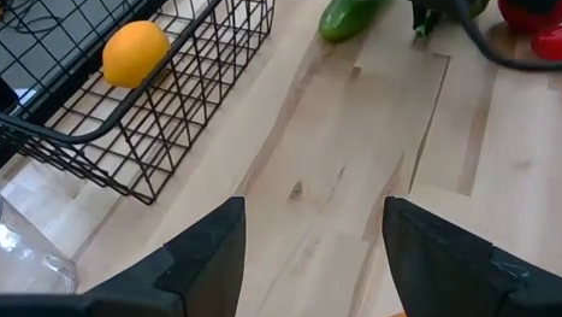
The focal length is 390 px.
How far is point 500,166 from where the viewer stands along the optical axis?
1.026 ft

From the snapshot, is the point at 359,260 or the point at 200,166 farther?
the point at 200,166

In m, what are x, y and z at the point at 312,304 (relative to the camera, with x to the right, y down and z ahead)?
(0.021, 0.100, 0.270)

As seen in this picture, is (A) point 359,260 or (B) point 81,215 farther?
(B) point 81,215

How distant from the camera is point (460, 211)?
296 millimetres

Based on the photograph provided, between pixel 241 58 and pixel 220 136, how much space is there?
0.108 metres

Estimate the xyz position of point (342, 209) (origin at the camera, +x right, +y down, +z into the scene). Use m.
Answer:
(0.048, 0.039, 0.309)

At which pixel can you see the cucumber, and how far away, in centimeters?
(355, 6), 40.4 centimeters

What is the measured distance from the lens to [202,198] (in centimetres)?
32.9

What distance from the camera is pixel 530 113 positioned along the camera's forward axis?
338 mm

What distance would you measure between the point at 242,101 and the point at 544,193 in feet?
0.882

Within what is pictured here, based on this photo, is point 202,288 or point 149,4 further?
point 149,4

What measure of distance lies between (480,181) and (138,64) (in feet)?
1.064

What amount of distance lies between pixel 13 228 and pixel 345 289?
28.2 cm

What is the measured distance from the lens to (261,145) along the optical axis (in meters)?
0.354

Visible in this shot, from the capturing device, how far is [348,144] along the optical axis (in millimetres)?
343

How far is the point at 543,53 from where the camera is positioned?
13.89 inches

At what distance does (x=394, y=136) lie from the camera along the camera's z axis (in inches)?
13.45
